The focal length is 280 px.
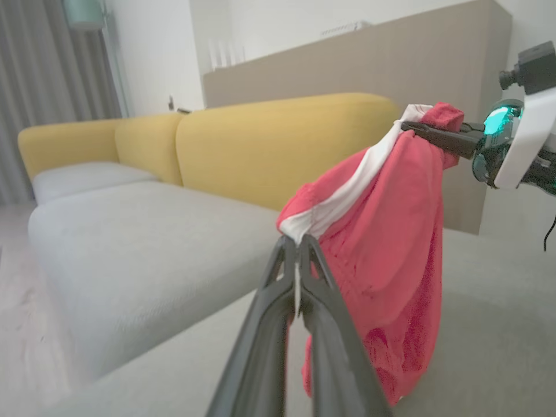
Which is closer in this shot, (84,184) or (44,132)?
(84,184)

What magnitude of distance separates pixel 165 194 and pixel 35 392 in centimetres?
68.8

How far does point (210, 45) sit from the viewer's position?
1.76m

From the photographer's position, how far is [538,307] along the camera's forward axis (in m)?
0.34

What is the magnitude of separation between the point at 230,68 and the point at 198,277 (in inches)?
52.37

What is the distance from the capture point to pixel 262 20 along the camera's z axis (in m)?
1.64

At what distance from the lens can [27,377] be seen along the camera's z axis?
2.521 feet

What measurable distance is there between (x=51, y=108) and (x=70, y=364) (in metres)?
2.96

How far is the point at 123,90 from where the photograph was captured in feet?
9.70

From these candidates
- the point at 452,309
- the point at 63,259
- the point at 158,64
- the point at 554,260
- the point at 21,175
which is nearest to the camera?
the point at 452,309

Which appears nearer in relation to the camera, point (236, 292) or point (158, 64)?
point (236, 292)

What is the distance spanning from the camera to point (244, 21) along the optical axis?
5.746ft

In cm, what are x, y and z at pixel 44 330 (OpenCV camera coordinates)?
(-78.8, 41.4, 95.5)

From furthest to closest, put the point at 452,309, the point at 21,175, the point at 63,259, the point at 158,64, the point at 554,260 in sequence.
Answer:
the point at 21,175, the point at 158,64, the point at 63,259, the point at 554,260, the point at 452,309

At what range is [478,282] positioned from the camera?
1.303 feet

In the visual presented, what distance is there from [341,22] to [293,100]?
0.63 m

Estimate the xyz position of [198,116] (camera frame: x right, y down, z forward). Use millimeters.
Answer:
(-370, -432, 1376)

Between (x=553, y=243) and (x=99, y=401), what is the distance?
122.2cm

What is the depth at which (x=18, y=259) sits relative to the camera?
1.52 metres

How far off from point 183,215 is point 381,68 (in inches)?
30.73

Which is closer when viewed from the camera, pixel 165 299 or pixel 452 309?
pixel 452 309

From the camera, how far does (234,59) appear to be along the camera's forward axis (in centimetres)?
180.9

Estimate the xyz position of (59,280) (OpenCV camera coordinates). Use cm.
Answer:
(-51.3, 16.9, 67.5)
